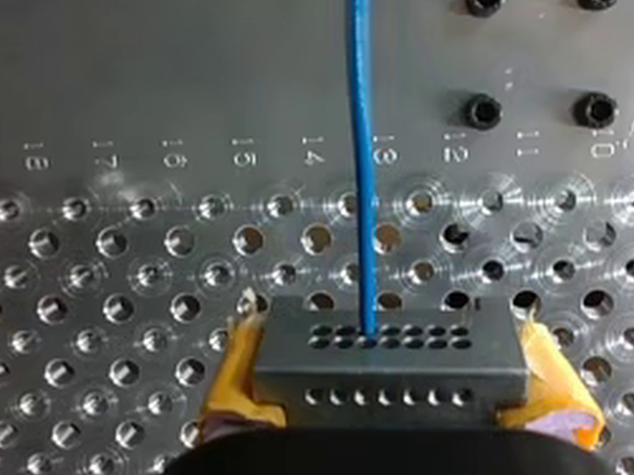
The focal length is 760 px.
- Taking depth into account, what's the distance between the spot at pixel (503, 392) and the spot at pixel (233, 120)? Use centimetres.
- Roughly 13.3 cm in a straight line.
- What depth would a depth sensor at the camera report for the spot at pixel (59, 466)? Use centimetres.
- Maybe 24.6 cm.
- Depth to the spot at pixel (6, 54), please. Use centimetres.
- Maybe 22.1 cm.
- please estimate depth for the spot at pixel (503, 392)
Use centimetres.
- The depth is 10.6 cm.
- Distance of the spot at pixel (233, 120) from camera < 40 cm? True or false?
- True.
- Based on this photo, what's the distance between the spot at pixel (301, 223) and the spot at pixel (59, 466)? Use centimetres.
- Estimated: 11.0 cm.
- the depth at the spot at pixel (541, 243)? Use centimetres.
- Close to 21.1 cm.
